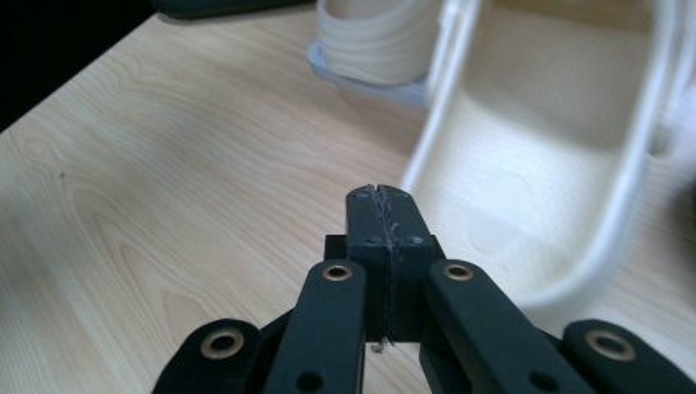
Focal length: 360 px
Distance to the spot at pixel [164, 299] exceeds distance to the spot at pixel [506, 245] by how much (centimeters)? ~3.5 cm
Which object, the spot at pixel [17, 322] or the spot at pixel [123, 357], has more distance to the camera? the spot at pixel [17, 322]
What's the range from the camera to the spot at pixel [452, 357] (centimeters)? ~6.7 cm
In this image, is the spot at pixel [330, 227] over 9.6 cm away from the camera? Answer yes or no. yes
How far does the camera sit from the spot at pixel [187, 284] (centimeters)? ~21.6 cm
